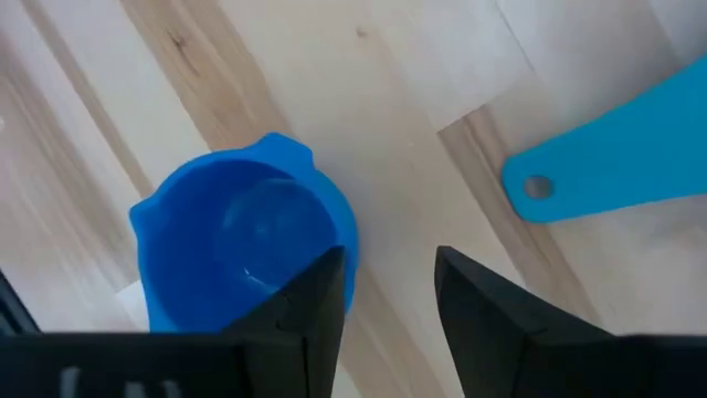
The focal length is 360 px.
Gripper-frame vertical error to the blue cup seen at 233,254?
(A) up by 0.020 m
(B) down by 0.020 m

B

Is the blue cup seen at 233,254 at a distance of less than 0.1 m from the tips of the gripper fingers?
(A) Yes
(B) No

A

